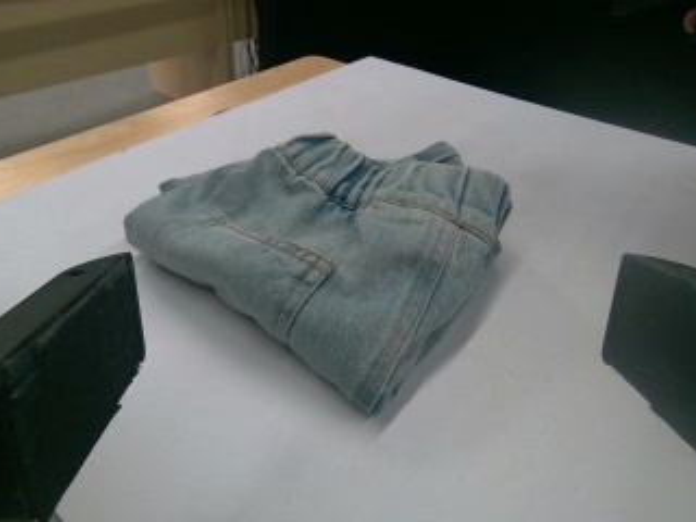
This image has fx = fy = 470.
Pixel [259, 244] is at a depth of 25 centimetres.
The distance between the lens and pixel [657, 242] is 37 centimetres.
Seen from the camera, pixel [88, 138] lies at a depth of 46 centimetres.
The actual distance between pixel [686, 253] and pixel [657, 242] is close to 2 centimetres.
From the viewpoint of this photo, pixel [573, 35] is 95 centimetres away.
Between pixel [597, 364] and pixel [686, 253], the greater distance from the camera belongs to pixel [686, 253].
